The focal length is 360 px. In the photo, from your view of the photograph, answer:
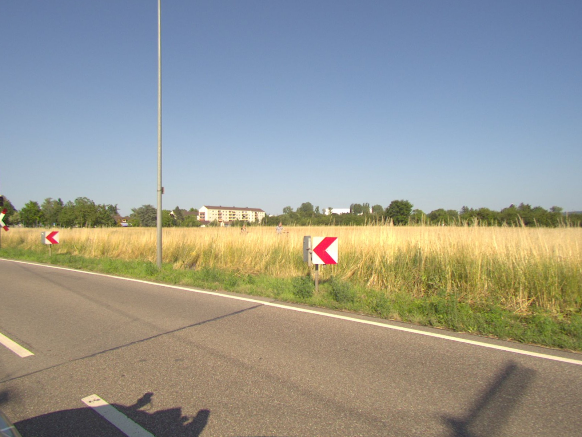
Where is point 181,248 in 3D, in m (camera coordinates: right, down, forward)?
(-3.71, 0.98, 12.02)

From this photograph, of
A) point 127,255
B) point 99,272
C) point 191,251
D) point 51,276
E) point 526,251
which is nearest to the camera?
point 526,251

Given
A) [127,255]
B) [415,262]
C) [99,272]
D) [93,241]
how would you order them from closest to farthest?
[415,262]
[99,272]
[127,255]
[93,241]

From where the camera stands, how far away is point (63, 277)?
968cm

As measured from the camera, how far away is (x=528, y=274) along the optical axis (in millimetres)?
5935

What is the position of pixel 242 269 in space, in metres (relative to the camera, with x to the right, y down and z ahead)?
(-1.25, 1.26, 9.14)

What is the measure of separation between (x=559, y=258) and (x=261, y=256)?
20.1 feet

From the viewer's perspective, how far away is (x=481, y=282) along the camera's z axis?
20.2 feet

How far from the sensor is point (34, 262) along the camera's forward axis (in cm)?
1341

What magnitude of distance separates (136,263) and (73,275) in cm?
244

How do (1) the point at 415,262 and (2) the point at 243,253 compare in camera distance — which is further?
(2) the point at 243,253

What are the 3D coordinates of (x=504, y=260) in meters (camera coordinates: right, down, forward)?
(3.65, 0.70, 6.53)

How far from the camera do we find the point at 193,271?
10484 mm

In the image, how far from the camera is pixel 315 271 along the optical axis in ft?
28.2

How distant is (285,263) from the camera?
31.1ft

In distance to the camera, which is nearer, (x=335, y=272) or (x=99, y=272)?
(x=335, y=272)

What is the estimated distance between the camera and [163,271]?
1002cm

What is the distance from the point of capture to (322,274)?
8.53 meters

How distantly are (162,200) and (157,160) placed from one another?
1.15 meters

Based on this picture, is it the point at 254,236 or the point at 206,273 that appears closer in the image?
the point at 206,273

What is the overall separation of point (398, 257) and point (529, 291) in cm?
234

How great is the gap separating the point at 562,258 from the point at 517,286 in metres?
0.82

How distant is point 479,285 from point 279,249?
19.3ft
